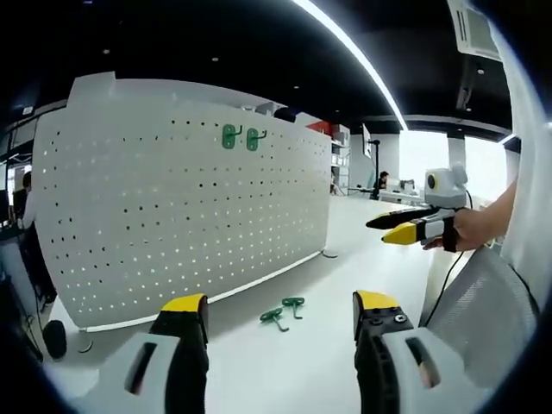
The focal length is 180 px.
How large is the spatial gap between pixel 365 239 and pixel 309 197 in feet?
1.23

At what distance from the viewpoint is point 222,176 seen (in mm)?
302

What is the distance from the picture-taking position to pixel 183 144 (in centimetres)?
24.3

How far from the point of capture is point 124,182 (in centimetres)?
18.9

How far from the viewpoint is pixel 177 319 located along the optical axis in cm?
6.7

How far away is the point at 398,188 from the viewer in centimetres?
318.3

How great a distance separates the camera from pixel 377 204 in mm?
1564

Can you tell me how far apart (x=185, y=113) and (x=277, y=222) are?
11.57 inches

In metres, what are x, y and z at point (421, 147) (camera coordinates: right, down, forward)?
(4.000, -1.782, 3.715)

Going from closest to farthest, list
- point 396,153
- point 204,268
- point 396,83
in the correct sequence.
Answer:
1. point 204,268
2. point 396,83
3. point 396,153

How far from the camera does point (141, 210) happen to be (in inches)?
8.44

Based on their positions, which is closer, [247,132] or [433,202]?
[433,202]

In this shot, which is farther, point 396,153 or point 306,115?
point 396,153

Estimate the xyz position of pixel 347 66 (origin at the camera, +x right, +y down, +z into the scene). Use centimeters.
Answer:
(113.3, -237.5, 215.5)

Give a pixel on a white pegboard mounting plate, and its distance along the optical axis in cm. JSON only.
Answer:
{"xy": [190, 207], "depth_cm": 27.2}

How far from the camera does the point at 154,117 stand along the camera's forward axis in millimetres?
199

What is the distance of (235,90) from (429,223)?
346.1cm

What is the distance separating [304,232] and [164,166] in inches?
15.07
